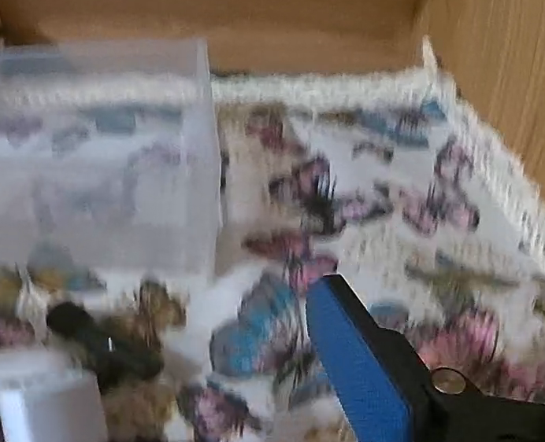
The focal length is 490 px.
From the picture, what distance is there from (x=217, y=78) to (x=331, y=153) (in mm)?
145

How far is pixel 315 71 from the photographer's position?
49.8 cm

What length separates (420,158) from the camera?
14.60 inches

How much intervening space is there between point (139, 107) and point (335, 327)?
1.118 ft

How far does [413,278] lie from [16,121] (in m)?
0.330

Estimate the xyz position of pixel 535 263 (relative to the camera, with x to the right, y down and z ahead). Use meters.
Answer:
(0.171, 0.032, 0.278)

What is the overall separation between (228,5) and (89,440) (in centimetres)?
40.8

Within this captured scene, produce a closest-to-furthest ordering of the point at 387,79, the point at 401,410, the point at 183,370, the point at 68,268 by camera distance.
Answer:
the point at 401,410
the point at 183,370
the point at 68,268
the point at 387,79

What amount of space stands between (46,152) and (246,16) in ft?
0.795

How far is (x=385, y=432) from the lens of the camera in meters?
0.079

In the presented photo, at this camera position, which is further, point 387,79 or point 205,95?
point 387,79

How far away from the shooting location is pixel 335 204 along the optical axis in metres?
0.319

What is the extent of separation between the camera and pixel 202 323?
236 millimetres

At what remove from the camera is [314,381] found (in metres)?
0.209

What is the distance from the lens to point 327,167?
0.349m

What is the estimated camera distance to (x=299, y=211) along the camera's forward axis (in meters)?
0.311

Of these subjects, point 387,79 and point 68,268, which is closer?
point 68,268

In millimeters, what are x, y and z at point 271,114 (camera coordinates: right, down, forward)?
(0, -89, 404)

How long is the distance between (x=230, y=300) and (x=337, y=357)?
0.506 feet

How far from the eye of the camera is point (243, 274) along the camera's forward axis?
10.42 inches

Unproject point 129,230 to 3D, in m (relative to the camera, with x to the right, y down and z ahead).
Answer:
(-0.070, 0.005, 0.233)

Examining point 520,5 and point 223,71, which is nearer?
point 520,5

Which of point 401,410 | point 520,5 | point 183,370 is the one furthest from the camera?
point 520,5
